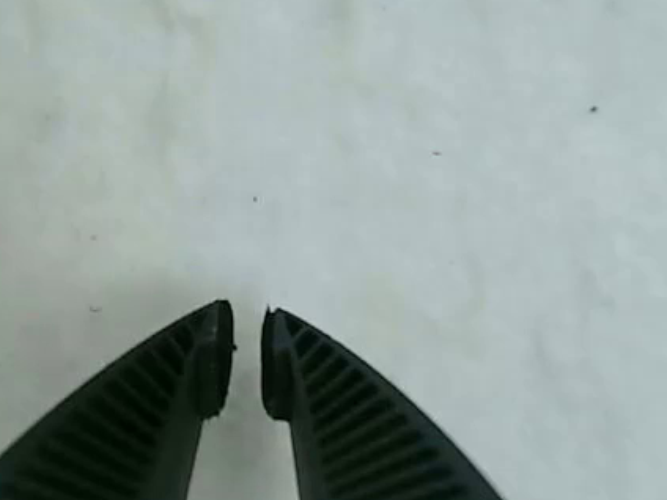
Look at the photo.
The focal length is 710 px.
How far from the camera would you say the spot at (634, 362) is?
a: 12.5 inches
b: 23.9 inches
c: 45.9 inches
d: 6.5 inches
d
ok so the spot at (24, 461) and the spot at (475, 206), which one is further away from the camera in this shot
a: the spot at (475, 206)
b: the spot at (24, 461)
a
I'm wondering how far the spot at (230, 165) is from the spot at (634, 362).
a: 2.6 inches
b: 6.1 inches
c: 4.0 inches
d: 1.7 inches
c
